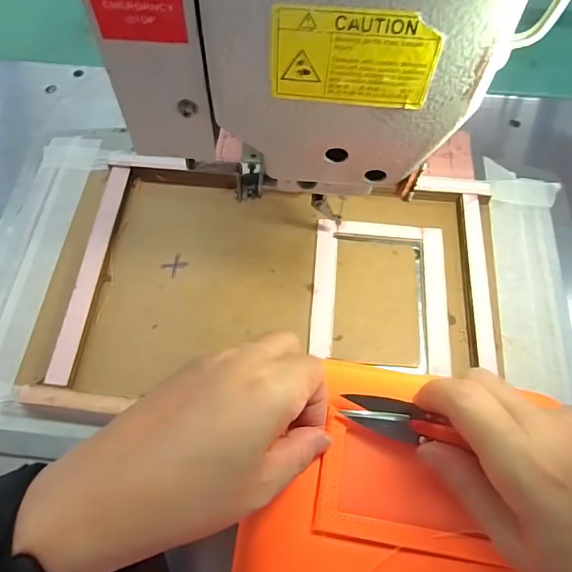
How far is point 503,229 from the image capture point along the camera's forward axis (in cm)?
36.7

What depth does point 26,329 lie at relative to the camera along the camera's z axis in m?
0.322

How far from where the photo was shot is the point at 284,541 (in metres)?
0.250

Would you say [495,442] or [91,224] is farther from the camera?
[91,224]

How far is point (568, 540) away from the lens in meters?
0.198

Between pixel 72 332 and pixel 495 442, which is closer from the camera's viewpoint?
pixel 495 442

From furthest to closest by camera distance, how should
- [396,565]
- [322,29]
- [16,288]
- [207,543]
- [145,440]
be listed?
[16,288], [207,543], [396,565], [145,440], [322,29]

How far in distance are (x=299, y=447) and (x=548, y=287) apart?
223 millimetres

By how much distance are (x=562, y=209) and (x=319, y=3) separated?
0.296 metres

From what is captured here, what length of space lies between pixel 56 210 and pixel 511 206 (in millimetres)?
354

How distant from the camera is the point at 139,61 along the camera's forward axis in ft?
0.642

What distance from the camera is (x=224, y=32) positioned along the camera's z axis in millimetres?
171

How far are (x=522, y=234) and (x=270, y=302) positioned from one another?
0.197 m

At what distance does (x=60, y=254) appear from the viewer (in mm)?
348

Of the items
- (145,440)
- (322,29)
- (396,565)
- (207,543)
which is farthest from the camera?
(207,543)

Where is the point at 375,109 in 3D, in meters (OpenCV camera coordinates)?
(0.037, -0.073, 0.198)

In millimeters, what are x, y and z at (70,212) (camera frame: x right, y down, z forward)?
(-168, -57, 366)

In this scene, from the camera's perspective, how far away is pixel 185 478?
7.31 inches

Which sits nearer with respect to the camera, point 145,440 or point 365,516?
point 145,440

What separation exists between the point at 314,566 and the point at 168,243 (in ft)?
0.758

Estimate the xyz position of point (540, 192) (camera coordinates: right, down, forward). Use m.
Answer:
(0.200, -0.073, 0.382)

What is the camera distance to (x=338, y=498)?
25.4 centimetres

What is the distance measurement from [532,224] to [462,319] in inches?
4.00
